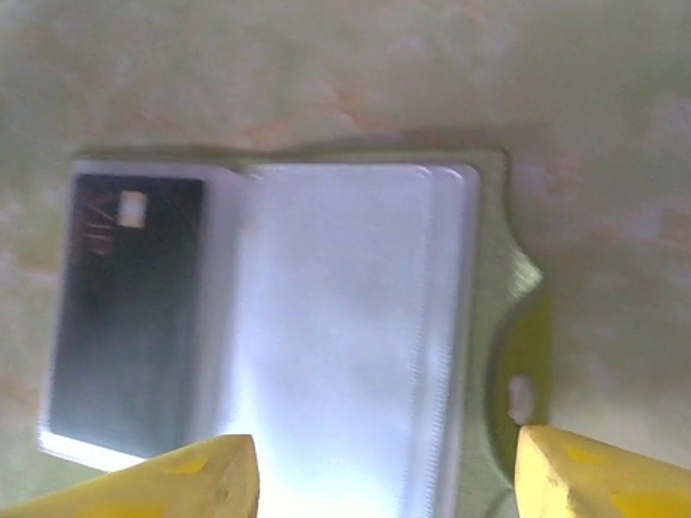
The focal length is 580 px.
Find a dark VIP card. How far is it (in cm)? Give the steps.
Pixel: (130, 284)
Endpoints: (114, 448), (145, 178)
Span in the image = √((145 - 114)² + (448 - 178)²) = 272 px
Actual span ≈ 8.5 cm
Depth = focal length · actual span / span in the image = 580 · 8.5 / 272 = 18.1 cm
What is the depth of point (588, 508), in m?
0.07
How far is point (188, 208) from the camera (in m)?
0.17
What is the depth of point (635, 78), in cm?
14.8
